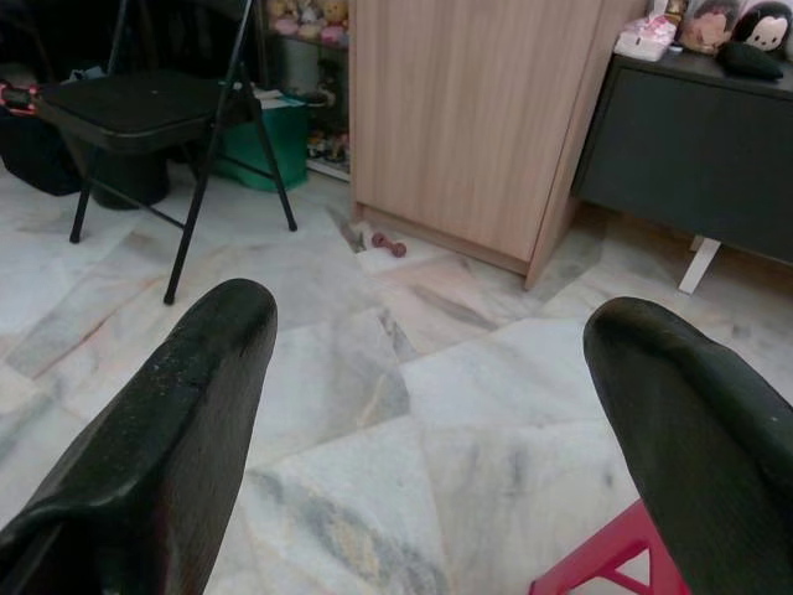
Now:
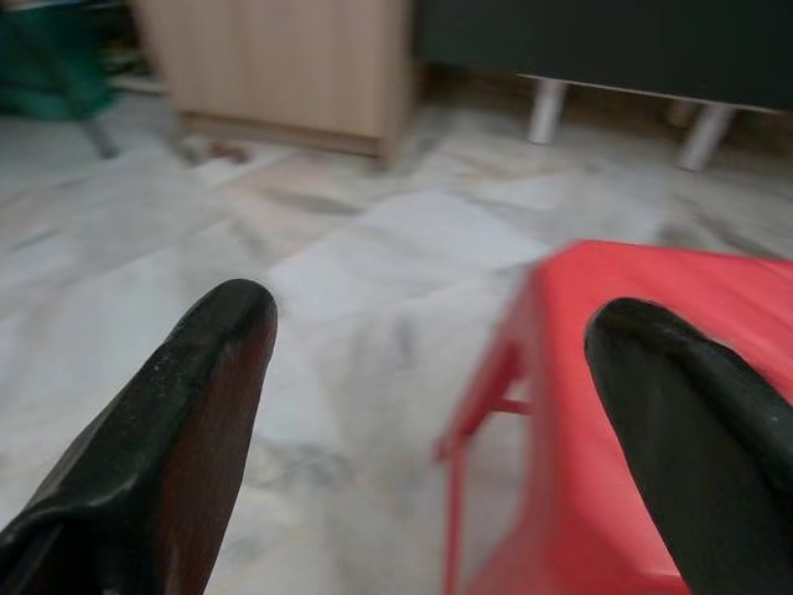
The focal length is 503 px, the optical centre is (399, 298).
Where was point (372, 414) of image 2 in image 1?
[473, 534]
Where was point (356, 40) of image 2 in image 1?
[529, 178]
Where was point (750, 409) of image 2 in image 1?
on the gripper
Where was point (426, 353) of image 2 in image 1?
[536, 487]
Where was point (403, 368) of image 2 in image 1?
[510, 496]
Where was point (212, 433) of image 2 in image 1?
on the gripper
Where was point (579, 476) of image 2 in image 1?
out of view
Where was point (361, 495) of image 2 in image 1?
out of view
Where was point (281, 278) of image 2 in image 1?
[415, 376]
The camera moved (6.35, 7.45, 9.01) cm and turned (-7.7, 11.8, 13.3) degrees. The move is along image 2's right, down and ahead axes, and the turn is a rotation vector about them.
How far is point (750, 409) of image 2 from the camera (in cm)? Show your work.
Match in image 1: it moves with the camera, so can't triangulate
Estimated depth ≈ 6.4 cm
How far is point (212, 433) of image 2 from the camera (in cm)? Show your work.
Match in image 1: it moves with the camera, so can't triangulate
Estimated depth ≈ 6.9 cm
